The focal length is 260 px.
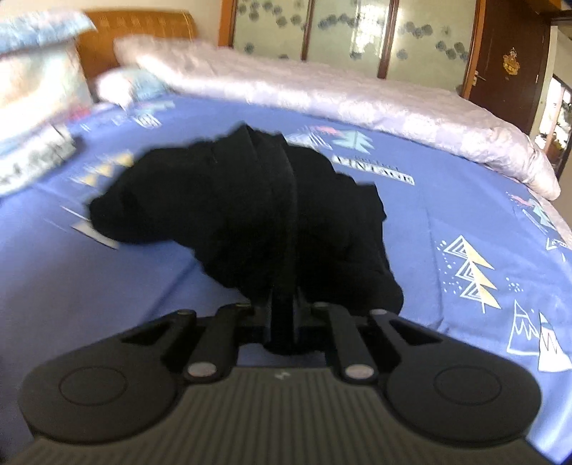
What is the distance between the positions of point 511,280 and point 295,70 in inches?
32.15

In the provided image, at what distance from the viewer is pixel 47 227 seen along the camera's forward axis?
0.654ft

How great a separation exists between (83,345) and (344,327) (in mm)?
157

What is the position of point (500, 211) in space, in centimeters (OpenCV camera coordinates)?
(35.6, -4.0, 33.1)

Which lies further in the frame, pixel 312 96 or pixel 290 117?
pixel 312 96

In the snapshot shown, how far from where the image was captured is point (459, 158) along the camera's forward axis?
1.623 ft

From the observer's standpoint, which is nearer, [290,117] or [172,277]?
[172,277]

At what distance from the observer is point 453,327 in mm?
167

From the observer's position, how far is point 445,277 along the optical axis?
208 millimetres

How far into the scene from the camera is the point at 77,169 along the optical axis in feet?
0.954

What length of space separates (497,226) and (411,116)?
43.1cm

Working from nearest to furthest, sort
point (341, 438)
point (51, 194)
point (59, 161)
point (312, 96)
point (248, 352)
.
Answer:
point (341, 438) → point (248, 352) → point (51, 194) → point (59, 161) → point (312, 96)

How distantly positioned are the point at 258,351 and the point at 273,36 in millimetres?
2549

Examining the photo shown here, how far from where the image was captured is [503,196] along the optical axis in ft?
1.248

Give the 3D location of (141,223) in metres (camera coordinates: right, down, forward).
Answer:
(-0.102, -0.009, 0.180)

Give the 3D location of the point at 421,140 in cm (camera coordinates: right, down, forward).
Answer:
(33.0, -22.4, 54.6)

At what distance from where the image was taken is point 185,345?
7.3 cm

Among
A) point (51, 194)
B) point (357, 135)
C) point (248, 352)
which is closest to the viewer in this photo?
point (248, 352)

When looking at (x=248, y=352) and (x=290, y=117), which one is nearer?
(x=248, y=352)

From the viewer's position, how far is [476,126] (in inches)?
22.14

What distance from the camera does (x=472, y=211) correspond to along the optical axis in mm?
313

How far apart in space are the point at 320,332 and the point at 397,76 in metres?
2.468

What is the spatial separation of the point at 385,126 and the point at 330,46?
6.177ft
